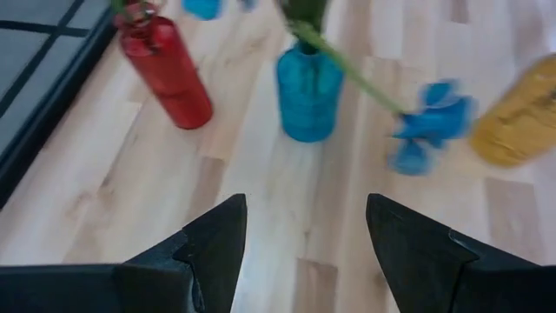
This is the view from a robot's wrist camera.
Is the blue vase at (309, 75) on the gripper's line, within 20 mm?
no
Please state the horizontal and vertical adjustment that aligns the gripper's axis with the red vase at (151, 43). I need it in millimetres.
left by 120, up by 67
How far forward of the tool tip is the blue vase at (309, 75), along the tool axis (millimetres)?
151
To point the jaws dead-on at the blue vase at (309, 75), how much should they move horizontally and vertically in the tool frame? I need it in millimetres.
right by 14, up by 41
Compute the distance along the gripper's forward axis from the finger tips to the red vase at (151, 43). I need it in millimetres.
158
